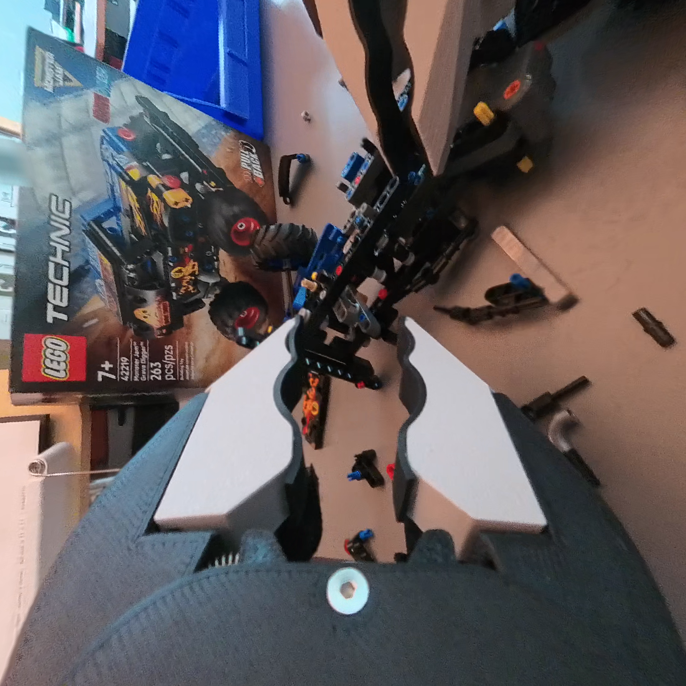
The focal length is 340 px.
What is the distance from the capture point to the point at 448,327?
0.20 m

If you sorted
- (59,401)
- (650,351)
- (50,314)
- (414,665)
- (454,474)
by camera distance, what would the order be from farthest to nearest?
(59,401) > (50,314) > (650,351) > (454,474) > (414,665)

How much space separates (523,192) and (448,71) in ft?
0.23

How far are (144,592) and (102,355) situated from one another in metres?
0.22

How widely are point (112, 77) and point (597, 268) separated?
0.37 metres

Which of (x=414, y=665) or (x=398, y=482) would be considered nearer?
(x=414, y=665)

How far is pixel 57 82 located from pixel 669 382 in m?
0.40

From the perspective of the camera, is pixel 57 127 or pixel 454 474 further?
pixel 57 127

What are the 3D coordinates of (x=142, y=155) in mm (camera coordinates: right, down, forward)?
(-160, -150, 281)

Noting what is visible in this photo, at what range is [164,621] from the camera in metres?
0.04

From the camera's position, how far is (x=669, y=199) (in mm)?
127

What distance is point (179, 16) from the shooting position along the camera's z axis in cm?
44.2

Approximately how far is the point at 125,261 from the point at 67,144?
87mm

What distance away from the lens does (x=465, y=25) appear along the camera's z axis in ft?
0.39

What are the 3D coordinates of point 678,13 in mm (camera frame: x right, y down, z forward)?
(128, -125, 130)

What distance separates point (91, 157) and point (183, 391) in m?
0.18

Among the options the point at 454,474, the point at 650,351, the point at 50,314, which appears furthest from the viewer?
the point at 50,314

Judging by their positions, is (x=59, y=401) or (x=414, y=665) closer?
(x=414, y=665)

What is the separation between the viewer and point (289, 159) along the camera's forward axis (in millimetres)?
313

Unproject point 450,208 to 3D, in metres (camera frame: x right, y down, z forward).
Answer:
(0.057, -0.069, 0.177)

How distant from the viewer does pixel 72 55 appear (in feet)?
0.87

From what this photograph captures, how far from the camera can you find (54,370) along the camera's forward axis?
0.21 m

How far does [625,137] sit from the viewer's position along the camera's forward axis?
139 mm
